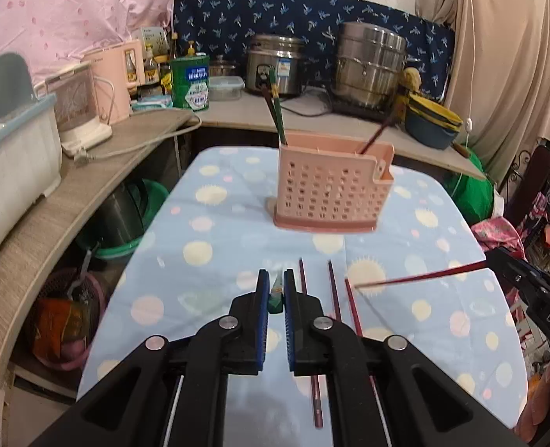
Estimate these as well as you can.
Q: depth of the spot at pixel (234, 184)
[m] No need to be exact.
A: 0.49
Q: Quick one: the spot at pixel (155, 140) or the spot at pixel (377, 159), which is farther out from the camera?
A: spot at pixel (155, 140)
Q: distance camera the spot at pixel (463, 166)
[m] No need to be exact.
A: 0.65
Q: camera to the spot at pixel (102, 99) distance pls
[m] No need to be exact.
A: 0.48
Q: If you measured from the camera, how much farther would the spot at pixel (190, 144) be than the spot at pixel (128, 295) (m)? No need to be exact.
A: 0.54
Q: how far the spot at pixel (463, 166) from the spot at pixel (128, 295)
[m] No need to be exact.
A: 1.01
